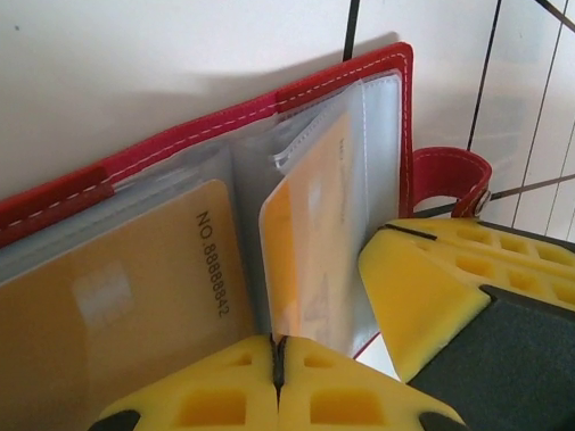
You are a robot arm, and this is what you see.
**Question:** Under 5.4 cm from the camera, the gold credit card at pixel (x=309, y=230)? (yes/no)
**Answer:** no

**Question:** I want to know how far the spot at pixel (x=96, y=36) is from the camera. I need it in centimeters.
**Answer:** approx. 7.1 cm

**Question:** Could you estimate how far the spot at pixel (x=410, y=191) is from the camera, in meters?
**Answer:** approx. 0.158 m

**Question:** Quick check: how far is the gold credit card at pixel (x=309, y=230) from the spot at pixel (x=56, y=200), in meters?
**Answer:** approx. 0.052 m

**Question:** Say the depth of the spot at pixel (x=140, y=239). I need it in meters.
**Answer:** approx. 0.078 m

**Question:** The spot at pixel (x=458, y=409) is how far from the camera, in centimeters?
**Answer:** approx. 12.1 cm

